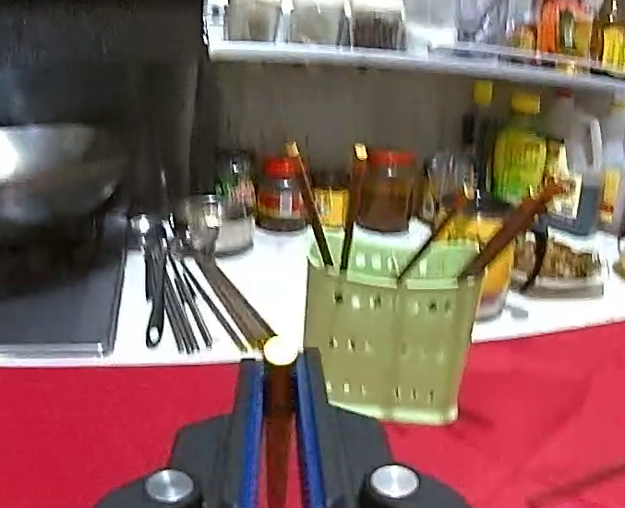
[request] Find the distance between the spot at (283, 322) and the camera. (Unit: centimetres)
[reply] 62.0
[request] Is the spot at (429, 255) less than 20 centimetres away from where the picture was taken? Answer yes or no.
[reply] no
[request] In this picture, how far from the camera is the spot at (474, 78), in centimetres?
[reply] 94.7
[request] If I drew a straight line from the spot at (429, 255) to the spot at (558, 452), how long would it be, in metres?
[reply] 0.206
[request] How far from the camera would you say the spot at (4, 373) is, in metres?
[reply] 0.459
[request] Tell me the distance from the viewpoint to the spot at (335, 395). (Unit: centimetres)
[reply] 46.4
